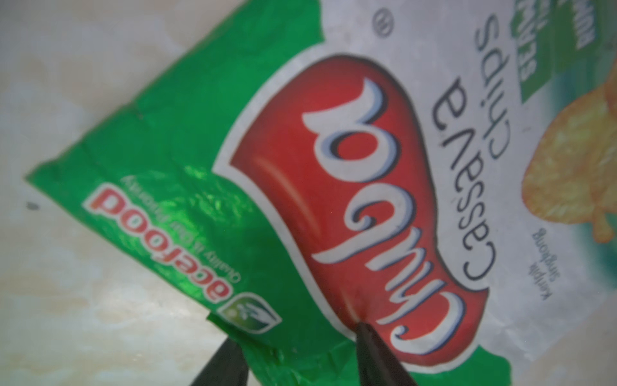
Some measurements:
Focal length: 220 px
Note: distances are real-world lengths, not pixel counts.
The straight-line distance between pixel (250,218) and pixel (425,146) is 7.0 cm.
The camera sees pixel (63,289) at a depth of 8.0 cm.
Of pixel (501,350) and pixel (250,218), the one in front from the camera's view is pixel (250,218).
Pixel (369,224) and pixel (63,289) sit about 11.8 cm from each other.
In camera coordinates, pixel (369,224) has a depth of 8.6 cm.
The estimated distance from pixel (276,286) to pixel (528,371) is 15.8 cm.
